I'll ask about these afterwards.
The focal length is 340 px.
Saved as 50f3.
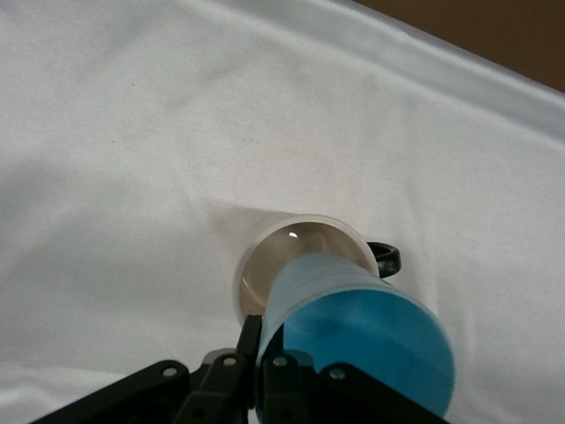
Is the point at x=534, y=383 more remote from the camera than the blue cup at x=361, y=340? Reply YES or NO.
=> YES
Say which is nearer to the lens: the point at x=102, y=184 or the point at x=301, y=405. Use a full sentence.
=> When the point at x=102, y=184 and the point at x=301, y=405 are compared by distance to the camera, the closer is the point at x=301, y=405.
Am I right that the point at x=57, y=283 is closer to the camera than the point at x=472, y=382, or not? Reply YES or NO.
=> YES
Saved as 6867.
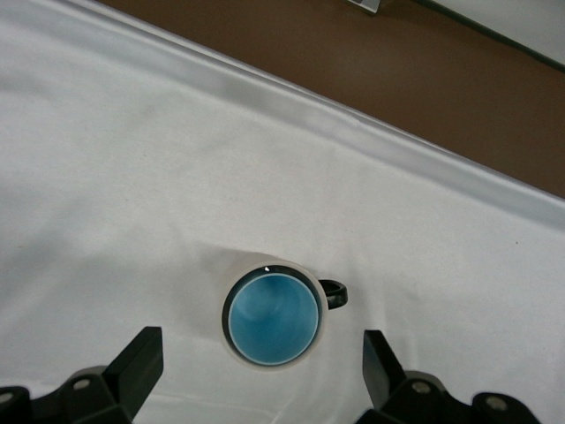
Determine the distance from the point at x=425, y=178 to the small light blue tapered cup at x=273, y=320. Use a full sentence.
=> The distance from the point at x=425, y=178 to the small light blue tapered cup at x=273, y=320 is 241 millimeters.
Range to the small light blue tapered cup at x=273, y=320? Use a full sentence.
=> The distance from the camera to the small light blue tapered cup at x=273, y=320 is 347 millimeters.
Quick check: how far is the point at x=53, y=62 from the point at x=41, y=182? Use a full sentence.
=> The actual distance between the point at x=53, y=62 and the point at x=41, y=182 is close to 114 millimeters.
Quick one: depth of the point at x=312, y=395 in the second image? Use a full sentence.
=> From the lens, the point at x=312, y=395 in the second image is about 377 millimeters away.
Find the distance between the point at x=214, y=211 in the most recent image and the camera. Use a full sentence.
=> The point at x=214, y=211 in the most recent image lies at roughly 354 millimeters from the camera.
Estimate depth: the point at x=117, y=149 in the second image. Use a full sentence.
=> From where the picture was taken, the point at x=117, y=149 in the second image is about 333 millimeters away.
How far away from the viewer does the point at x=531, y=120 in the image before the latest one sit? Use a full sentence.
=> The distance from the camera to the point at x=531, y=120 in the image before the latest one comes out to 326 millimeters.
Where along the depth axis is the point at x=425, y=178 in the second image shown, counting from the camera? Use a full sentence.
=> The estimated depth of the point at x=425, y=178 in the second image shown from the camera is 407 millimeters.
